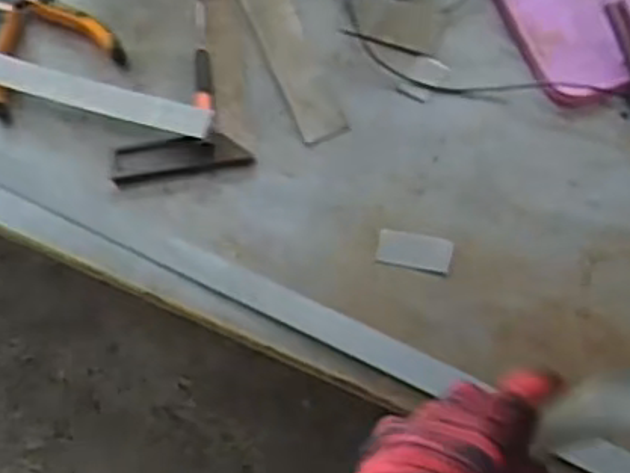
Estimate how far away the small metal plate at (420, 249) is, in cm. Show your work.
Opposite edges: (377, 244), (452, 259)
Real span ≈ 5.7 cm
Span in pixels = √((452 - 377)² + (259 - 244)²) = 76 px
Focal length ≈ 880 px
Depth = focal length × real span / span in pixels = 880 × 5.7 / 76 = 66.0 cm
